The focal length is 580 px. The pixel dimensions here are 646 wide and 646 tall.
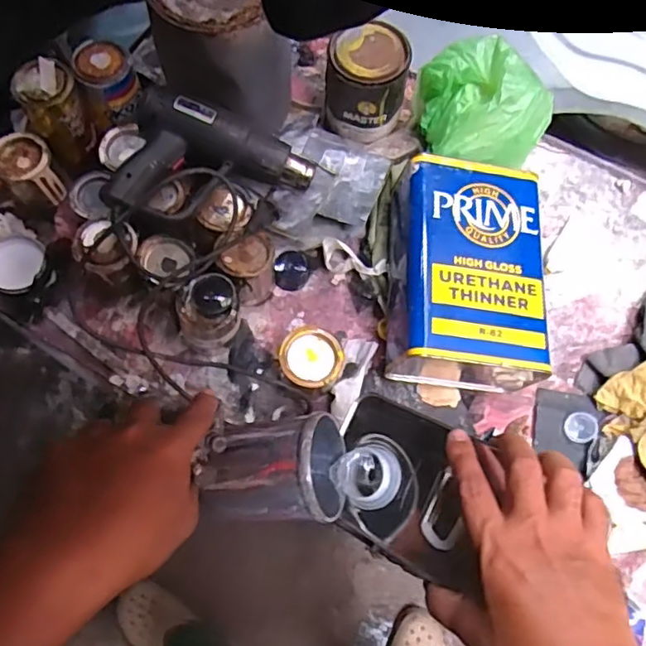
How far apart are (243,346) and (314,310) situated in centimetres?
10.5

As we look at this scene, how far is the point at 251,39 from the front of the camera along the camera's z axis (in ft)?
2.128

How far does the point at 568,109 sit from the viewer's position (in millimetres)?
1400

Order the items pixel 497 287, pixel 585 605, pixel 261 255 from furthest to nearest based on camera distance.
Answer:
pixel 261 255 → pixel 497 287 → pixel 585 605

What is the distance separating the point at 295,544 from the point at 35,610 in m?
0.992

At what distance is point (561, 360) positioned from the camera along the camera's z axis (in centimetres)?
74.0

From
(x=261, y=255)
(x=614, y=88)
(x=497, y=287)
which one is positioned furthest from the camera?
(x=614, y=88)

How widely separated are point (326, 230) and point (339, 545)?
0.731 m

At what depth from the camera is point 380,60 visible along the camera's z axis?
73.3 cm

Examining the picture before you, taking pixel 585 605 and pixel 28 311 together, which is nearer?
pixel 585 605

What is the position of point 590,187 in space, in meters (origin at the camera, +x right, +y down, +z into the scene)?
(0.379, -0.192, 0.828)

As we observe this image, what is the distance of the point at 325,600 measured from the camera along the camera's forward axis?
1210 millimetres

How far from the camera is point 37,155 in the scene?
0.771m

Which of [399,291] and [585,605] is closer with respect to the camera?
[585,605]

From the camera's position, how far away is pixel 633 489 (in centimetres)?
67.3

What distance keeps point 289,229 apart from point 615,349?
0.442m

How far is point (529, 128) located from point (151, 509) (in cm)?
62.8

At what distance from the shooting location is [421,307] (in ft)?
2.066

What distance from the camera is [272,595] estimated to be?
1204 mm

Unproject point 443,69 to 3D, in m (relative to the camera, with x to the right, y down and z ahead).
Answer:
(0.151, -0.317, 0.732)

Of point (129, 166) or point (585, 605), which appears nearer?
point (585, 605)

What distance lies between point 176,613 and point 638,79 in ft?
5.771

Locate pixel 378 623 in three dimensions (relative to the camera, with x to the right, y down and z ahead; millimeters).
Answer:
(119, 646, 1259)
